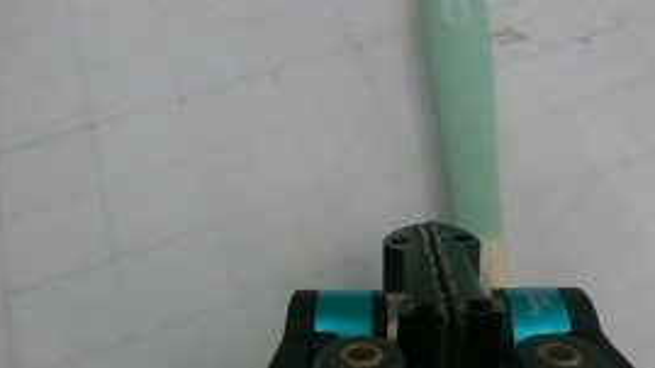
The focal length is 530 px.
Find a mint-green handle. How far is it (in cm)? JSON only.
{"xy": [456, 30], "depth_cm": 14.5}
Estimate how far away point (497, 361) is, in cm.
7.5
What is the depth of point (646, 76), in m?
0.139
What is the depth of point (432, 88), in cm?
13.7
